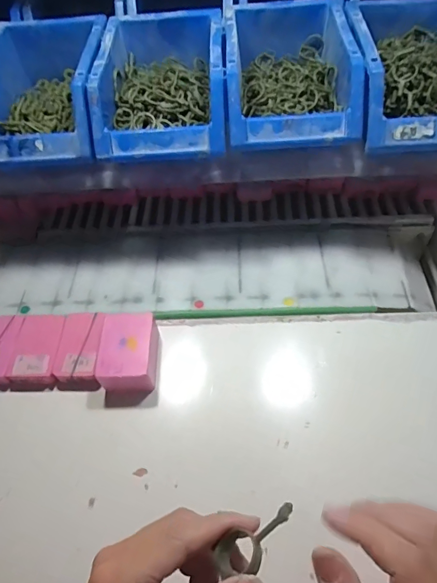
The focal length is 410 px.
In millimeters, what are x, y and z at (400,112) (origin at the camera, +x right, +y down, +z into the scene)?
(174, -171, 393)

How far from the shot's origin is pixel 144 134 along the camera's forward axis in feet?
1.27

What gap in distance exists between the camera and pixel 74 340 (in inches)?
16.31

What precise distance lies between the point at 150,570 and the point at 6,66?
49.1 centimetres

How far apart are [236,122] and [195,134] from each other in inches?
1.55

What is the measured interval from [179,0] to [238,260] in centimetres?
34.3

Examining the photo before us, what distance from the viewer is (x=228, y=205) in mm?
541

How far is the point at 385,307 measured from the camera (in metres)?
0.43

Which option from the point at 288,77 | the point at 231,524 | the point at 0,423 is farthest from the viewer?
the point at 288,77

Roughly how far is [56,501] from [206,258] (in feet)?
0.92

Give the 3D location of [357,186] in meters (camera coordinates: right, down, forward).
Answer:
(0.180, -0.136, 0.531)

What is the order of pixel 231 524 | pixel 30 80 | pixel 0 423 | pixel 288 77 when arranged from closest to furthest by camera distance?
1. pixel 231 524
2. pixel 0 423
3. pixel 288 77
4. pixel 30 80

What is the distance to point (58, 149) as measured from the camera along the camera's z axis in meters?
0.39

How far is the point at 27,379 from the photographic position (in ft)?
1.32

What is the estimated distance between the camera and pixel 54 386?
405 mm

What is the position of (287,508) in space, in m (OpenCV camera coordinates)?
(0.037, 0.116, 0.218)

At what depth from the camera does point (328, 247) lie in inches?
18.90

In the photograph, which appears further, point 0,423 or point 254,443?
point 254,443

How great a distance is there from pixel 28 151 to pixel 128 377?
0.768 feet

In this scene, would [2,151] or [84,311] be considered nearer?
[2,151]

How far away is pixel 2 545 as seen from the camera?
32.8 cm

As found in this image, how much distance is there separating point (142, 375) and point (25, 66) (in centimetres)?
37.6

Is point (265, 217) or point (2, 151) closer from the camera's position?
point (2, 151)
